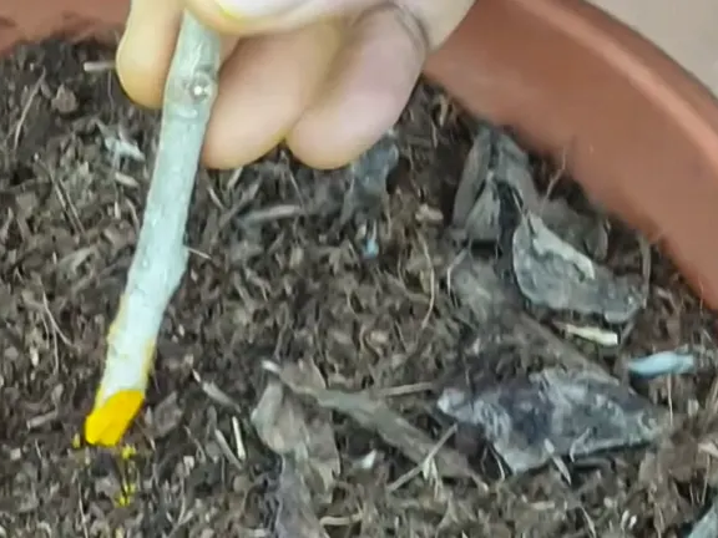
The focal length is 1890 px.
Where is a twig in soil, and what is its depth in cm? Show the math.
Pixel: (157, 238)
Endpoints: (109, 443), (206, 29)
Apparent size = √((206 - 109)² + (443 - 29)²) = 425 px
Actual size ≈ 7.6 cm
Depth = focal length × actual size / apparent size = 1890 × 7.6 / 425 = 33.8 cm
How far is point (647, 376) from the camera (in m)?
0.379
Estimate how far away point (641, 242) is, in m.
0.391
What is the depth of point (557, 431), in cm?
36.6
